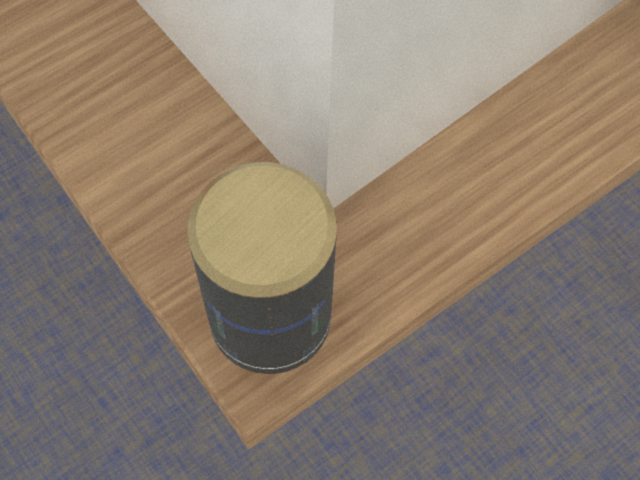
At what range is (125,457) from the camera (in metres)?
1.195

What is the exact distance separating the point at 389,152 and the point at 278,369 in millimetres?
139

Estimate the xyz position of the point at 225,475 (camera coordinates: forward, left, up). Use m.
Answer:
(1.188, 0.107, -0.268)

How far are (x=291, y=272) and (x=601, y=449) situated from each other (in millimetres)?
858

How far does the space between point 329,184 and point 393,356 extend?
70.8cm

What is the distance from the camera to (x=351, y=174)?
0.577 metres

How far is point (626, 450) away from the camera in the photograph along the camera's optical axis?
3.954 feet

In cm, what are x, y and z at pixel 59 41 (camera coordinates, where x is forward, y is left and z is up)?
(64.3, 16.0, 12.2)

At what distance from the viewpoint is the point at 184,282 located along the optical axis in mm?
579

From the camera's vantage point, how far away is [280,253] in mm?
454

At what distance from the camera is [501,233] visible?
1.947ft

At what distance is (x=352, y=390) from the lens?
48.44 inches

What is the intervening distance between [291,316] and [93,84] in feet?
0.768

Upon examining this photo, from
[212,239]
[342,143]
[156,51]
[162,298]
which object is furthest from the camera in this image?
[156,51]

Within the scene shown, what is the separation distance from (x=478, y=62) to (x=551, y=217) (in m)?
0.099

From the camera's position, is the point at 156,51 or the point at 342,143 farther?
the point at 156,51

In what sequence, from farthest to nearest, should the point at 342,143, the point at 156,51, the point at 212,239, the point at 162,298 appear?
1. the point at 156,51
2. the point at 162,298
3. the point at 342,143
4. the point at 212,239

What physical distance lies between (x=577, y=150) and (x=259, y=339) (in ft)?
0.776

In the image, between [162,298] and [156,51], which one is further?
[156,51]

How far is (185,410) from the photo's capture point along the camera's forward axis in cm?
121.8

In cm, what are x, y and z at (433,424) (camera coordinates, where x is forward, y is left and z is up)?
(121.5, -13.2, -21.4)

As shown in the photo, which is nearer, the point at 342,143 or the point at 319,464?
the point at 342,143

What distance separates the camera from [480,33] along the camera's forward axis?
21.47 inches
